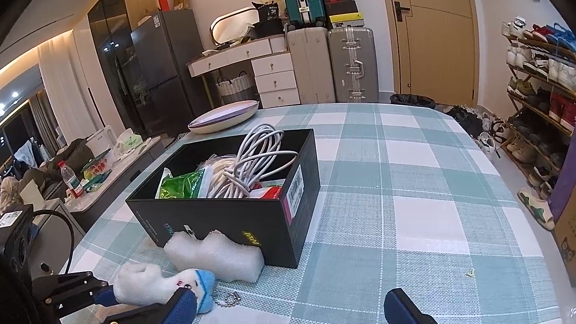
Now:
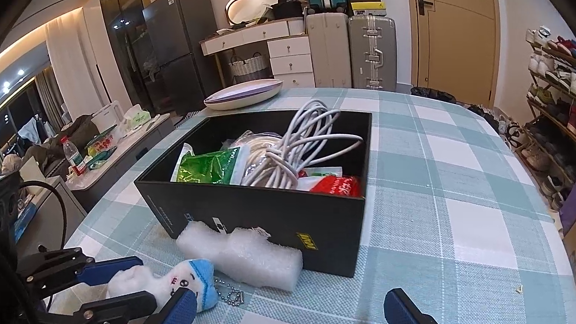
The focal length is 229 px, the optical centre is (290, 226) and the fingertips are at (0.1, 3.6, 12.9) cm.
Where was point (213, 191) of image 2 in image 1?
[183, 204]
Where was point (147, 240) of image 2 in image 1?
[139, 250]
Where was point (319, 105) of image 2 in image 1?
[267, 127]
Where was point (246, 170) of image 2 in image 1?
[210, 187]
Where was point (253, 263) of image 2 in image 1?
[221, 261]
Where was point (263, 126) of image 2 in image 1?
[227, 149]
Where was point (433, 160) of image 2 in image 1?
[388, 163]
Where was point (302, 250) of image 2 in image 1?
[258, 247]
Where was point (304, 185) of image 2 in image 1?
[256, 195]
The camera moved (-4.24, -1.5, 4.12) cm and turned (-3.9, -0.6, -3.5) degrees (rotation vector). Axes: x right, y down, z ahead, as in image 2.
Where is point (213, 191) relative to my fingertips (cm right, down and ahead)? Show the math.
Match in image 1: (183, 204)
Lens distortion: too large to triangulate
Estimated depth: about 14.5 cm
Right of the camera: about -5.1 cm
Down from the camera: about -2.3 cm
Offset = (right, down, depth) - fingertips = (-5.1, -2.3, 14.5) - (0.1, 3.6, 12.9) = (-5.2, -5.9, 1.6) cm
Between the fingers? no
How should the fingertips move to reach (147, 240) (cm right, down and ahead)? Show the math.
Match in image 1: (139, 250)
Lens distortion: significant, but it mostly cancels in the depth
Corrected for the turn = (139, 250) rotated by (3.9, 0.6, 3.5) degrees = (142, 225)
Disparity in y = 225 - 240 = -15 px
Pixels from centre = 225 - 226 = -1 px
Depth = (focal length * move down - pixels from centre * move ahead) / disparity = (229 * (-1.5) - (-1) * 4.12) / (-15) = (-343.5 - (-4.12)) / (-15) = -339.38 / (-15) = 22.6 cm
Right of the camera: about -16.4 cm
Down from the camera: about 1.6 cm
Offset = (right, down, depth) - fingertips = (-16.4, 1.6, 22.6) - (0.1, 3.6, 12.9) = (-16.5, -2.0, 9.7) cm
Between the fingers? no
